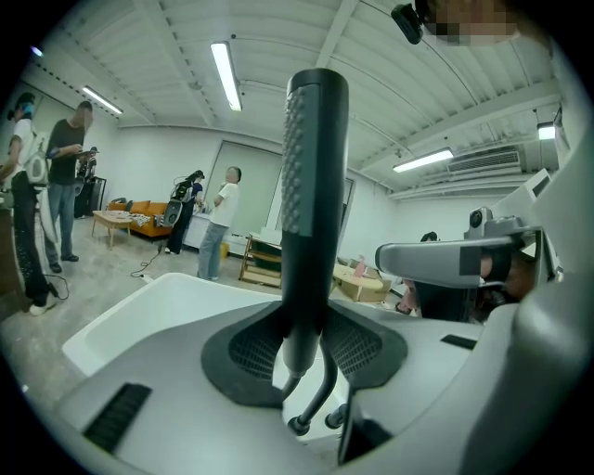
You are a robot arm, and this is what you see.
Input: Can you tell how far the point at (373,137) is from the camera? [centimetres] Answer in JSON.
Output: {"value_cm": 200.3}
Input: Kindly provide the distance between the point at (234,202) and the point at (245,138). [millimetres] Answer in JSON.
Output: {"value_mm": 2187}
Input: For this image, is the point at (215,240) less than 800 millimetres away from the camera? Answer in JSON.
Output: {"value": false}
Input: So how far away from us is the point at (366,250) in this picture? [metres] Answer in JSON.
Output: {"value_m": 3.533}
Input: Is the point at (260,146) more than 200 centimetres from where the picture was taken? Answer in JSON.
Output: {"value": true}
